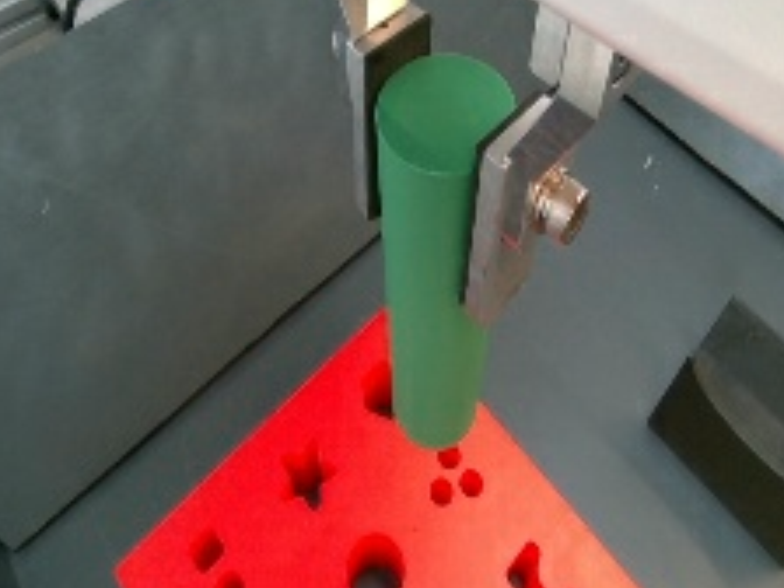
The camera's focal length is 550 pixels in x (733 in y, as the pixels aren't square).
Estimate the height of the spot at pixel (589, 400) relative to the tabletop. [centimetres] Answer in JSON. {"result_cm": 0.0}
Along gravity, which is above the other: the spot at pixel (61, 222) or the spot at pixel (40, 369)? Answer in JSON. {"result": "spot at pixel (61, 222)"}
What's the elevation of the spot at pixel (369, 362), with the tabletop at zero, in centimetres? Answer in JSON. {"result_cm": 4.9}
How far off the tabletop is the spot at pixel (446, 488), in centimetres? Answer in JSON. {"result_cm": 4.2}
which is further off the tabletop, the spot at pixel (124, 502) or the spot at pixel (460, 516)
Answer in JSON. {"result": "spot at pixel (460, 516)"}
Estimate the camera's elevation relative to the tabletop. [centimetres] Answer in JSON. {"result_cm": 38.5}
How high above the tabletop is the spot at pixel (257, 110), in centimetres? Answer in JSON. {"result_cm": 9.9}
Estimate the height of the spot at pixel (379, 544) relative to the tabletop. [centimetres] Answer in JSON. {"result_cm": 3.9}
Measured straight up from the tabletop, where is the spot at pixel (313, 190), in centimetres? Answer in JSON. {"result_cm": 5.0}
